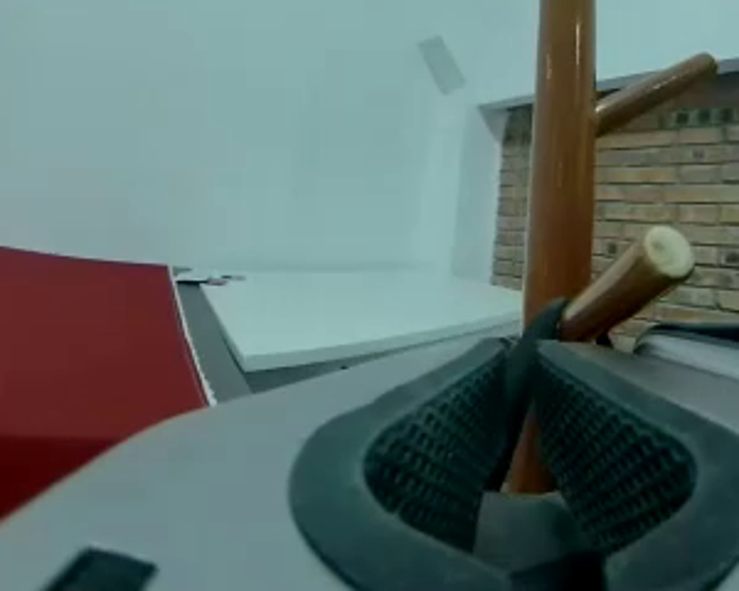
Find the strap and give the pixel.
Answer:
(530, 365)

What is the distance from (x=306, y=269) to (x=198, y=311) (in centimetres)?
52.1

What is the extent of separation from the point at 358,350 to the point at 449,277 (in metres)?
0.726

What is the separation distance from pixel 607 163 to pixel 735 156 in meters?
0.405

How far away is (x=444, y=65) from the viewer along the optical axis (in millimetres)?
1232

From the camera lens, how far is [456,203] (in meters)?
1.299

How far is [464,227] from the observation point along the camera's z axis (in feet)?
4.407

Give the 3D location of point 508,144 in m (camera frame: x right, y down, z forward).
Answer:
(0.515, -0.574, 1.291)

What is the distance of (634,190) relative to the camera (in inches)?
34.54

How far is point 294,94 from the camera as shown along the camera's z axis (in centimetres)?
107.8

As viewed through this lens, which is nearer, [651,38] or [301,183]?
[651,38]

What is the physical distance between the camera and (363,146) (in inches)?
48.15

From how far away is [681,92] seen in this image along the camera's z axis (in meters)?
0.126

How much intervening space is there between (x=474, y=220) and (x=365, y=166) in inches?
17.65

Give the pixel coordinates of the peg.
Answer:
(624,274)

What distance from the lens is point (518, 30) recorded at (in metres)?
1.036

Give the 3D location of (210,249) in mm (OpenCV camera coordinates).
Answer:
(-446, -108, 1106)

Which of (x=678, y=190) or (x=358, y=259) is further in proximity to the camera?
(x=358, y=259)

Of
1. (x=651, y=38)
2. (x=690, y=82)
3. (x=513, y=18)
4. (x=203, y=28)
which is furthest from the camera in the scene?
(x=513, y=18)
